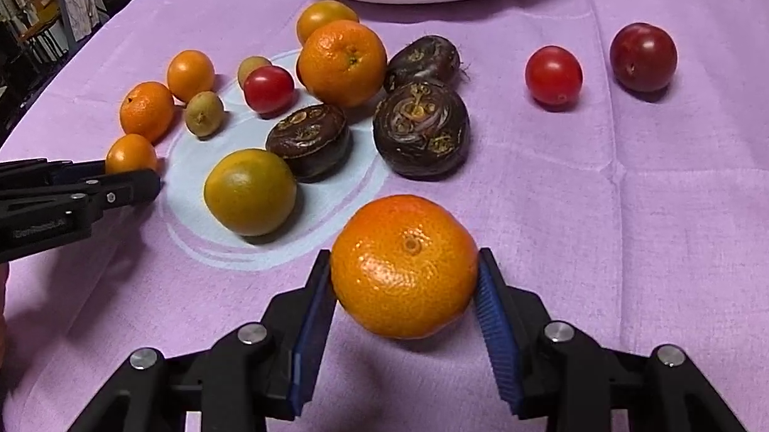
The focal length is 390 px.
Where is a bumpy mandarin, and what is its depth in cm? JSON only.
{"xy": [405, 264], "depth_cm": 9.9}
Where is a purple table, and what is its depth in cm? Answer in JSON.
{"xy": [696, 223], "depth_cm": 12.7}
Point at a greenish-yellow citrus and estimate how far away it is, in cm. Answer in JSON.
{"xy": [250, 192], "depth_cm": 14.7}
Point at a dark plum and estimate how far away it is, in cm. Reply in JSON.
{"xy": [644, 57], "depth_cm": 16.7}
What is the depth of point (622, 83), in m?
0.19
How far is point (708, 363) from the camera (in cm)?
9.1
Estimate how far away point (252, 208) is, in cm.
14.8
